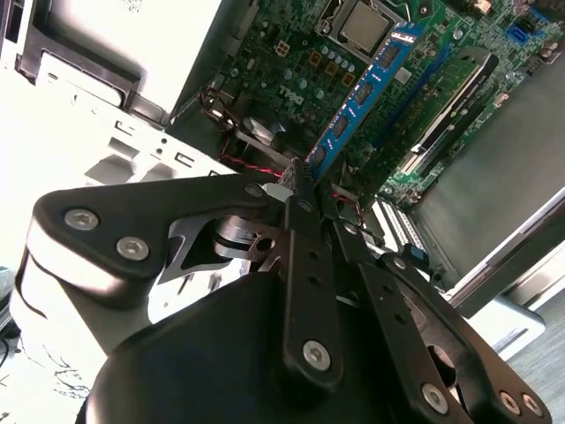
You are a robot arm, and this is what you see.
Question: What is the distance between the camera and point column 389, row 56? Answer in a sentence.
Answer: It's about 14.6 cm away.

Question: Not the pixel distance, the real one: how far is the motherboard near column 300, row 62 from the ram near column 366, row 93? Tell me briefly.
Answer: Approximately 19.2 cm.

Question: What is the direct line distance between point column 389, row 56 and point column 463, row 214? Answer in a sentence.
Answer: I'd say 22.6 cm.

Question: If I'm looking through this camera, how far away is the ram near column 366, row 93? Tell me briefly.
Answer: About 15.0 cm from the camera.

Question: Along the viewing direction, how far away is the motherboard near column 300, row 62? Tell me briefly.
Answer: 32.1 cm from the camera.

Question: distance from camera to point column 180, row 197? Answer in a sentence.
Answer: That's 9.9 cm.

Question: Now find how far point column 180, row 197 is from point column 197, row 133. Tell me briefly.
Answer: roughly 14.8 cm

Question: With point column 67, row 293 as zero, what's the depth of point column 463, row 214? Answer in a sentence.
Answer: My estimate is 25.1 cm.

